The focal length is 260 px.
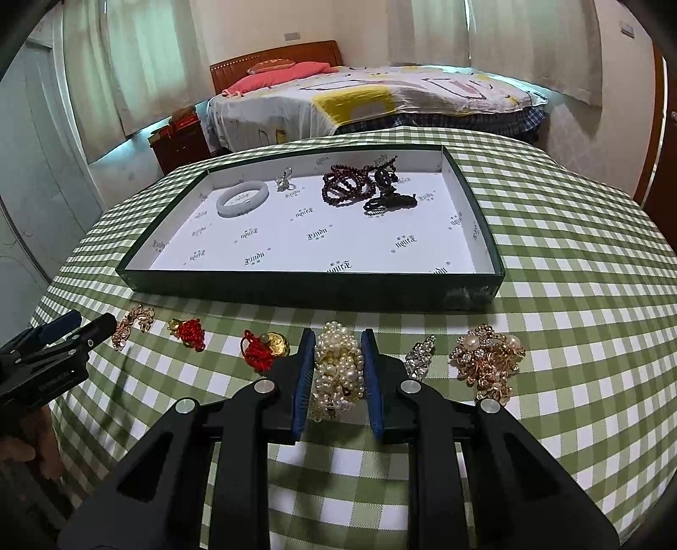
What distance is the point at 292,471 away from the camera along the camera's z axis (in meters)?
0.10

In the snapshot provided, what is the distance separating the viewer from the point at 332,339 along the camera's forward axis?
117 mm

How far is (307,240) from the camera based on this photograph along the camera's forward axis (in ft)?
0.74

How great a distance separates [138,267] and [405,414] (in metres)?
0.29

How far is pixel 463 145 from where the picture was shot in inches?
16.03

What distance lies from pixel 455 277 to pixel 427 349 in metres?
0.04

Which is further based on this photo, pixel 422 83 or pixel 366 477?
pixel 422 83

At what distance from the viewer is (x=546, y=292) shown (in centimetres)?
15.1

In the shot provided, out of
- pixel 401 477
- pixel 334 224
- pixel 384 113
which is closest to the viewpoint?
pixel 401 477

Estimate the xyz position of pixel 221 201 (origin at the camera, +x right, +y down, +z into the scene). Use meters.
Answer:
(-0.149, -0.091, 0.301)

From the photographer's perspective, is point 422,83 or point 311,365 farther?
point 422,83

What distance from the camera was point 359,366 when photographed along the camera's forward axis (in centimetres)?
11.1

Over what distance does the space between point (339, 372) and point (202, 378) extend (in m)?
0.10

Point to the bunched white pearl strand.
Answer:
[337,368]

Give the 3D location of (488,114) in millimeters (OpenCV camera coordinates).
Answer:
(582, -614, 752)

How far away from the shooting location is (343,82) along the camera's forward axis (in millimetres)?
727

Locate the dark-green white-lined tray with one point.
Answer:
[296, 292]

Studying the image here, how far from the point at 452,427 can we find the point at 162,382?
0.607 ft

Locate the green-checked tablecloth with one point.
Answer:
[571,262]

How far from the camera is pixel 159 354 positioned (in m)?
0.16
